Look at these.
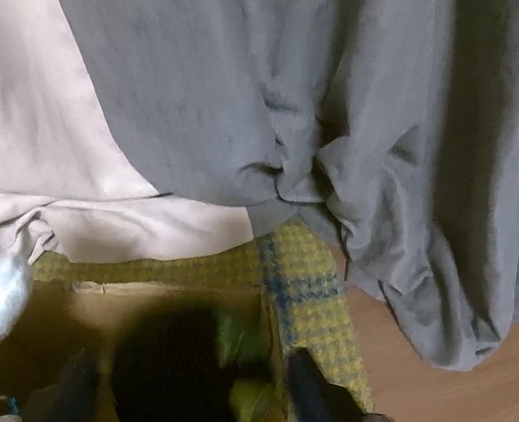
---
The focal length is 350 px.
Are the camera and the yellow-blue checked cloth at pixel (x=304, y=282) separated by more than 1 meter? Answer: nope
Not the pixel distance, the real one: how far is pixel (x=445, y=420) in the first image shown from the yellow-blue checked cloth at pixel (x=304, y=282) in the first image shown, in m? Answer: 0.245
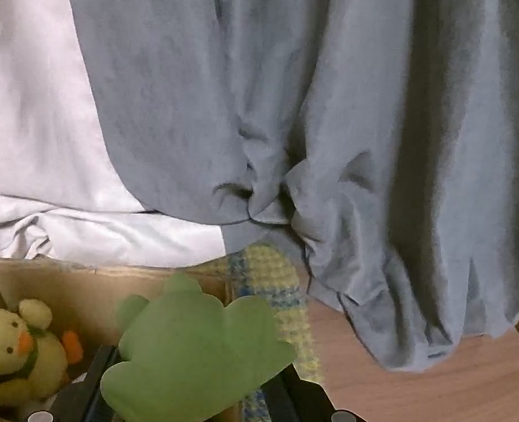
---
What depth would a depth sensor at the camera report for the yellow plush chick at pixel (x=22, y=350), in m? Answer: 0.219
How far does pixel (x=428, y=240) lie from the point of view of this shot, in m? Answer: 0.366
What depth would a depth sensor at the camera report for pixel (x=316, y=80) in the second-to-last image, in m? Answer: 0.348
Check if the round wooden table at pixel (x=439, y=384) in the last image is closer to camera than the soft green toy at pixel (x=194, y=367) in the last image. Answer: nope
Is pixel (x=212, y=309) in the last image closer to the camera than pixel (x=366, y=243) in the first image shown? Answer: yep
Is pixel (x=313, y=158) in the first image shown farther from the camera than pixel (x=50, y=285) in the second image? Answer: yep
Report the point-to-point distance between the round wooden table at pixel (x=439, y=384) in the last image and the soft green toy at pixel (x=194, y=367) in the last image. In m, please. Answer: 0.445
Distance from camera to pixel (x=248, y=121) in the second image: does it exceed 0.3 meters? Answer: yep
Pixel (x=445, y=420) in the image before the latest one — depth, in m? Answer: 0.296
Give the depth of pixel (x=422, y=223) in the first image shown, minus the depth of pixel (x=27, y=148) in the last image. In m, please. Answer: 0.071
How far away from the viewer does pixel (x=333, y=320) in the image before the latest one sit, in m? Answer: 0.386
